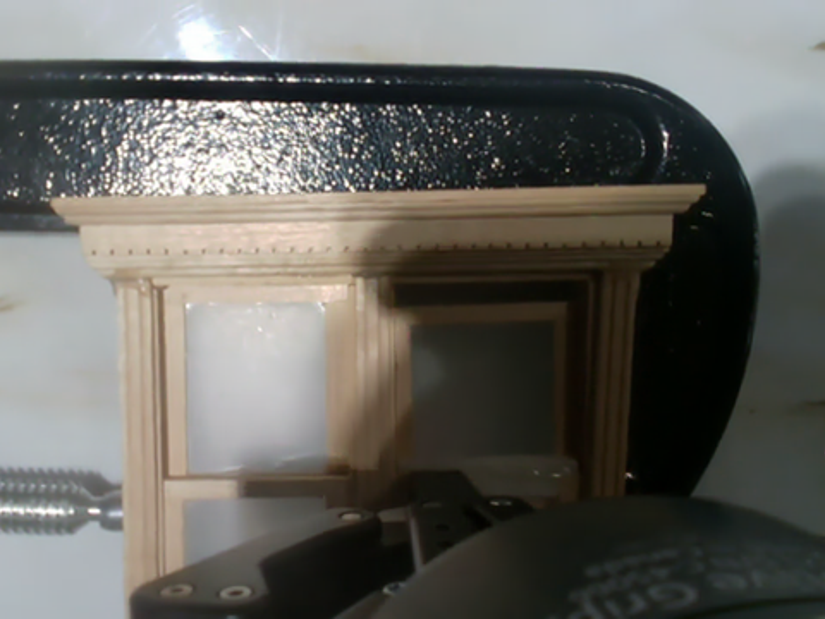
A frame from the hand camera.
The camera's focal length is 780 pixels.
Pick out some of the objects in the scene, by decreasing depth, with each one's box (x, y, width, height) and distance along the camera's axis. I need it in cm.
miniature wooden window frame: [155, 279, 201, 292], 21.5 cm
miniature wooden window frame: [394, 303, 175, 158], 21.2 cm
miniature wooden window frame: [392, 272, 242, 230], 20.6 cm
miniature wooden window frame: [52, 186, 653, 404], 19.5 cm

